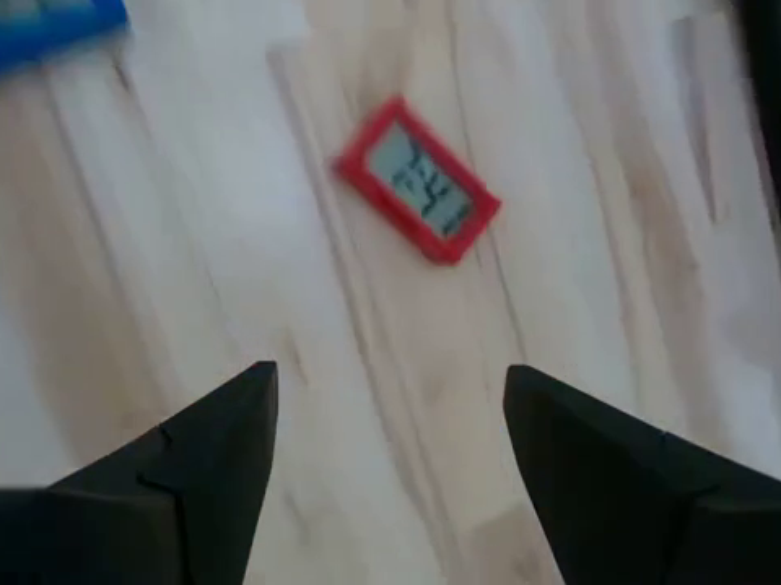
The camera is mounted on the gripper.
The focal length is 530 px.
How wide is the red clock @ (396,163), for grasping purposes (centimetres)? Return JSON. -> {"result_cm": 3.5}
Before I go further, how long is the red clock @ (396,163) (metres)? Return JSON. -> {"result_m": 0.063}
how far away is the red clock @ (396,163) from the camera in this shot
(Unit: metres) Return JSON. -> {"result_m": 0.206}
